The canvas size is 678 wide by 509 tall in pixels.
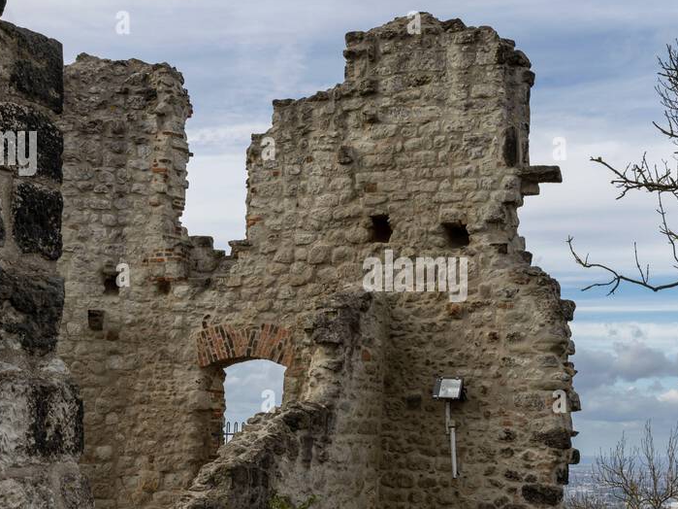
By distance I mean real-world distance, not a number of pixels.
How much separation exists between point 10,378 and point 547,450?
23.2 ft

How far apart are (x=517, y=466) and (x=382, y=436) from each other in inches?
53.4

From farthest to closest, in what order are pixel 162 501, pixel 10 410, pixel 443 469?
pixel 162 501
pixel 443 469
pixel 10 410

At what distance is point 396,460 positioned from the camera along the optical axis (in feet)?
33.3

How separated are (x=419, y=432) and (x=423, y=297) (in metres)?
1.27

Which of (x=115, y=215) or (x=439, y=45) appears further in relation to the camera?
(x=115, y=215)

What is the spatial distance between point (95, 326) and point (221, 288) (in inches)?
66.8

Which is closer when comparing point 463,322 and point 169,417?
point 463,322

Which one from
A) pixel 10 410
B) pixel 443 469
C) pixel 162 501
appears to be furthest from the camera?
pixel 162 501

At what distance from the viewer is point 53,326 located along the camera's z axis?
3301mm

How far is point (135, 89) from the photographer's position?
43.3 feet

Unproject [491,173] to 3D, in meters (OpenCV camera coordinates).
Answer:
(1.42, -0.76, 10.27)

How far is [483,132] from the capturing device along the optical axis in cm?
1038

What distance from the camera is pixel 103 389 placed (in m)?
12.5

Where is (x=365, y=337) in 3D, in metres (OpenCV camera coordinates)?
(0.24, 0.75, 9.98)

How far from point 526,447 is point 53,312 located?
6910 mm

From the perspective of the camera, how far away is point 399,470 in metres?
10.1

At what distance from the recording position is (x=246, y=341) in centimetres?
1166

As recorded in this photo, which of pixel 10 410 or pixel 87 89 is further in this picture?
pixel 87 89

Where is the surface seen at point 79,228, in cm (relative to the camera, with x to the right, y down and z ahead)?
(-300, -29, 1303)

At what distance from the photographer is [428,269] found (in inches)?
410

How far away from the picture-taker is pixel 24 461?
3079 millimetres

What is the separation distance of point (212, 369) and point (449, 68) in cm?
418
